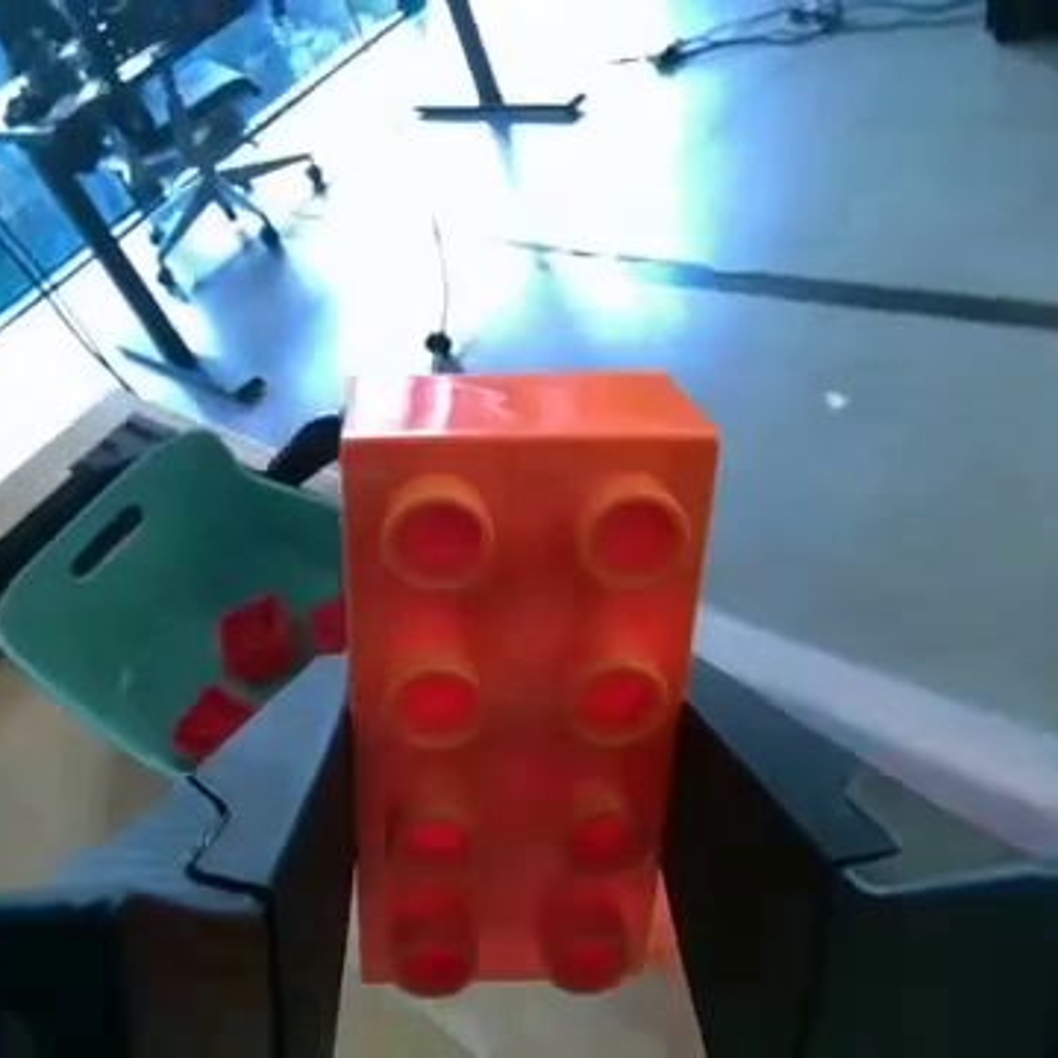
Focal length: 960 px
The estimate for the length of the orange block at 524,483 is six centimetres.
A grasp on the orange block at 524,483 requires a jaw opening of about three centimetres.
From the viewpoint of this photo, the orange block at 524,483 is eight centimetres away.
The red block at 257,633 appears at a camera distance of forty-five centimetres.
